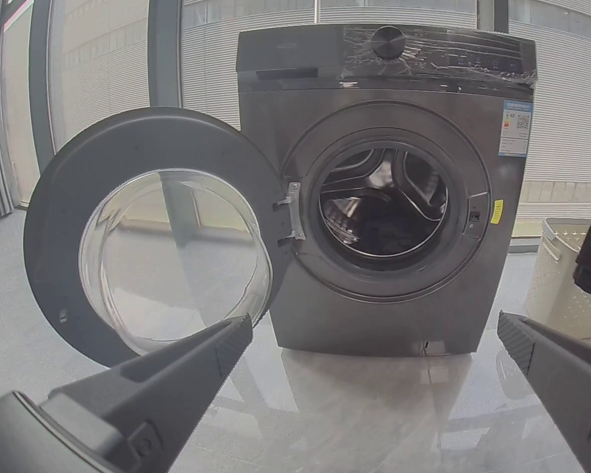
Input: As seen in the photo, which lies farther from the camera: pixel <384, 242> or pixel <325, 121>?
Output: Pixel <384, 242>.
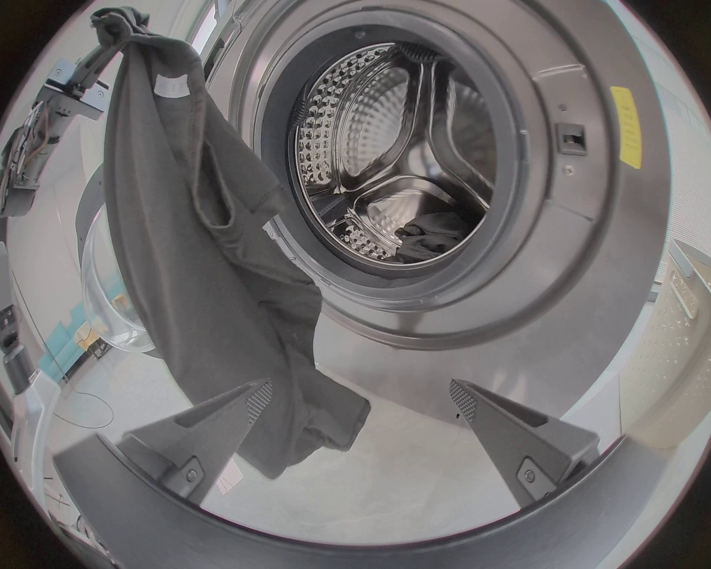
Input: As seen in the photo, which lies farther from the camera: pixel <419, 171> or pixel <401, 372>?
Output: Pixel <419, 171>.
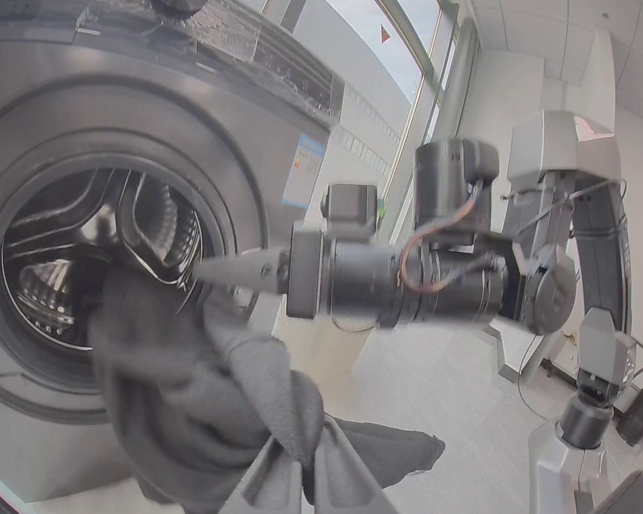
Input: As seen in the photo, which lies farther from the camera: pixel <405, 411> or pixel <226, 102>?
Output: Pixel <405, 411>.
